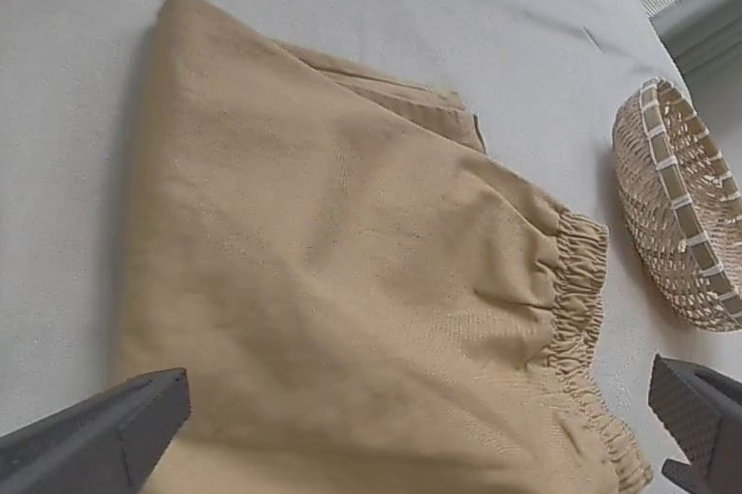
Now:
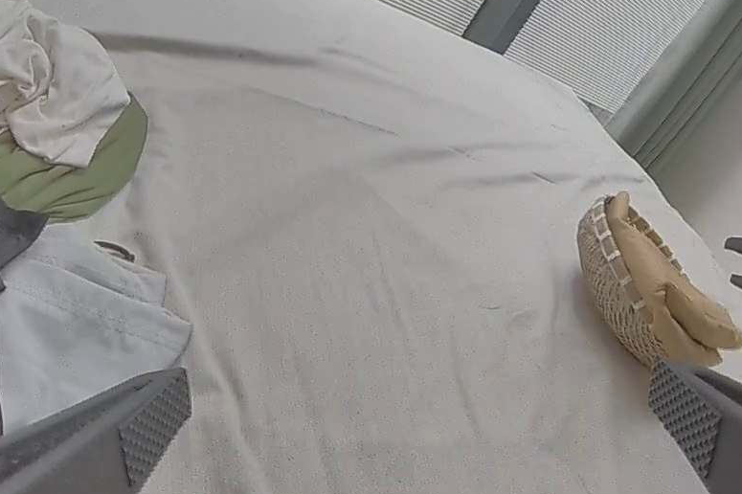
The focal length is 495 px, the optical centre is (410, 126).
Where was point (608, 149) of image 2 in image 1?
[653, 43]
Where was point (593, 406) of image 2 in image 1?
[616, 375]
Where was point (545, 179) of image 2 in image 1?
[595, 43]
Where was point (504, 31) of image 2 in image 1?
out of view
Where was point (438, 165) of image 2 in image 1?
out of view
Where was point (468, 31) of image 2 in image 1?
out of view
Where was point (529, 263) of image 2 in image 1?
[569, 141]
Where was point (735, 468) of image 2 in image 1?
on the gripper
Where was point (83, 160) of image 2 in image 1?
out of view
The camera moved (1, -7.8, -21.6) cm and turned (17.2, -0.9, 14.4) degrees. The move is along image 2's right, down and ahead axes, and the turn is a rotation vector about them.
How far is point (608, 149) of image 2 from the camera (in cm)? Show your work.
Same point in image 1: (653, 43)
Lens distortion: too large to triangulate
Depth ≈ 137.2 cm
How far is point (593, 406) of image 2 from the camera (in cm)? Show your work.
Same point in image 1: (616, 375)
Lens distortion: too large to triangulate
Depth ≈ 47.5 cm
